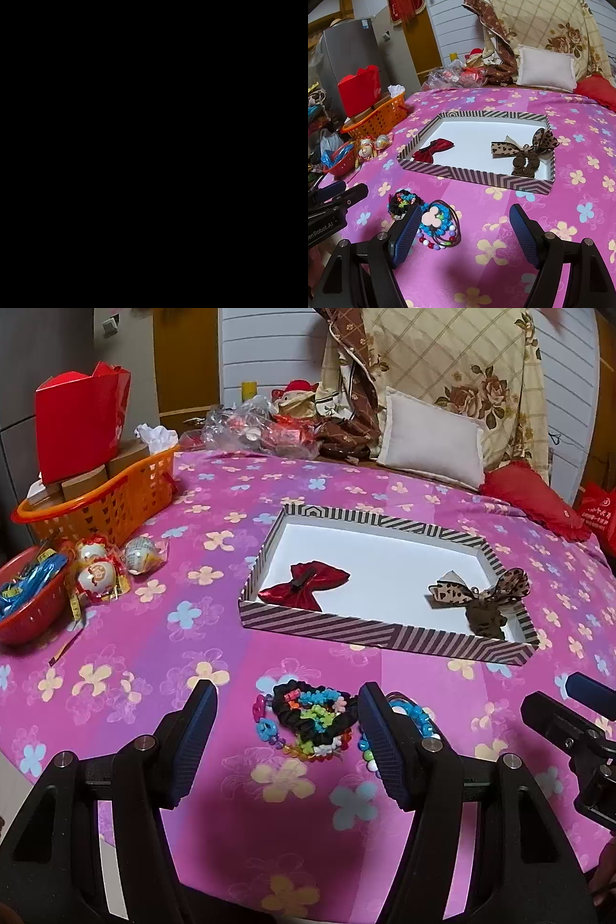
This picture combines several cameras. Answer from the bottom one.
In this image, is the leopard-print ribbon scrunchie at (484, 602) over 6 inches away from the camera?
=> yes
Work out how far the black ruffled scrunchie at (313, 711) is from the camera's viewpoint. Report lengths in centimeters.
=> Somewhere near 21.2 centimeters.
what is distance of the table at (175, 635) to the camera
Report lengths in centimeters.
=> 27.6 centimeters or so.
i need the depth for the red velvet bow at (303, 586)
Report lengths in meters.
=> 0.310 meters from the camera.
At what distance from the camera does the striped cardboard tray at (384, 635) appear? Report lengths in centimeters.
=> Its depth is about 26.5 centimeters.
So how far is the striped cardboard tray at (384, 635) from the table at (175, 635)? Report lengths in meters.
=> About 0.207 meters apart.
